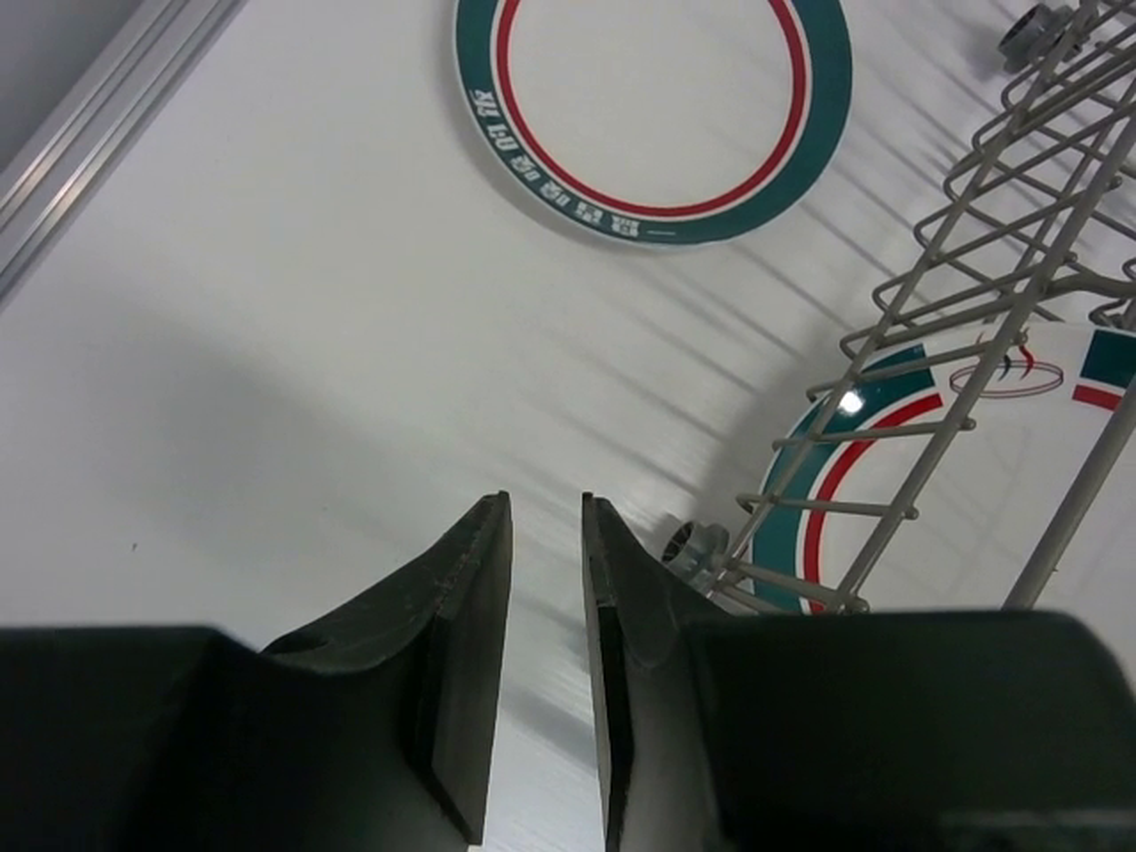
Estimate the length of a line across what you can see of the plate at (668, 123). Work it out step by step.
True size ≈ 18.7 cm
Edge pixels: (476, 122), (845, 122)
Size in the image = 845 - 476 = 369 px
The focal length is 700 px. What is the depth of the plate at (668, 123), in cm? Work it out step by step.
Depth = focal length · true size / size in the image = 700 · 18.7 / 369 = 35.5 cm
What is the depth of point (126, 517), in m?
0.30
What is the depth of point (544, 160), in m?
0.33
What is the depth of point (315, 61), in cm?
32.8
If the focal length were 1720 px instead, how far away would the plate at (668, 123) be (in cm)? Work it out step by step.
Depth = focal length · true size / size in the image = 1720 · 18.7 / 369 = 87.2 cm
